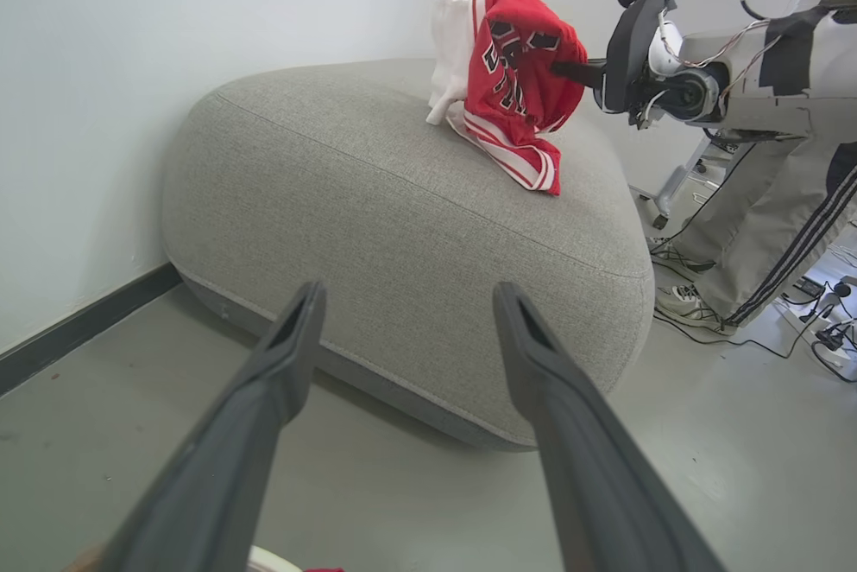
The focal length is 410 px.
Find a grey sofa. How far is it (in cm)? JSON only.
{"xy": [391, 201], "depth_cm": 40.8}
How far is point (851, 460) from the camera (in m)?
0.860
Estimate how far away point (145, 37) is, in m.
0.403
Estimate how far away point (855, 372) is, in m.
1.198
